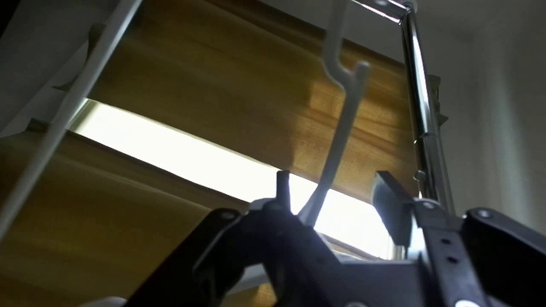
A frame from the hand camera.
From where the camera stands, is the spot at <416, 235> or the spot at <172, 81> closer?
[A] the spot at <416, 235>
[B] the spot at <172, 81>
A
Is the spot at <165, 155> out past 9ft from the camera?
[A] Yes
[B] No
B
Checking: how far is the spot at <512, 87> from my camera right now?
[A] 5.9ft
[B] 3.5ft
A
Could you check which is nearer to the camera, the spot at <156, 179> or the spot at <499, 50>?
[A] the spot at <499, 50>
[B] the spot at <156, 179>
B
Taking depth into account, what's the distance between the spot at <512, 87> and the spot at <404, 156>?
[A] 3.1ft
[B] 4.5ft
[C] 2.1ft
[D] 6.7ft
A
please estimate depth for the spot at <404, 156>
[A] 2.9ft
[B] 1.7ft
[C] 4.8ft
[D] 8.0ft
C
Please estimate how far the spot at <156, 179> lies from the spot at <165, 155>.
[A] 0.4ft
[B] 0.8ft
A
